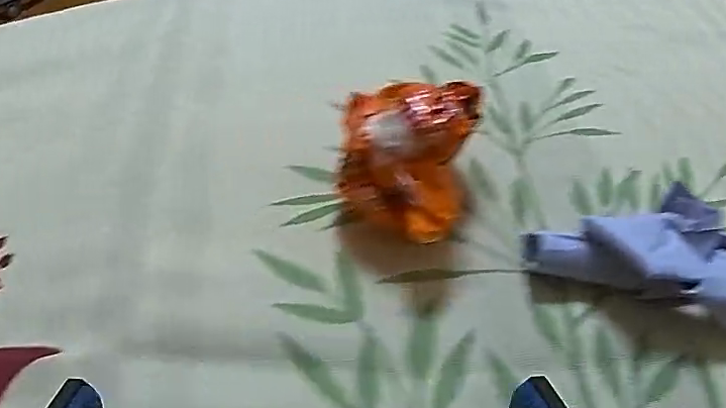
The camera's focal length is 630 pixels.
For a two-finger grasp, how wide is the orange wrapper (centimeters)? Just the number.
3.0
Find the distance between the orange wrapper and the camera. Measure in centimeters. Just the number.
16.3
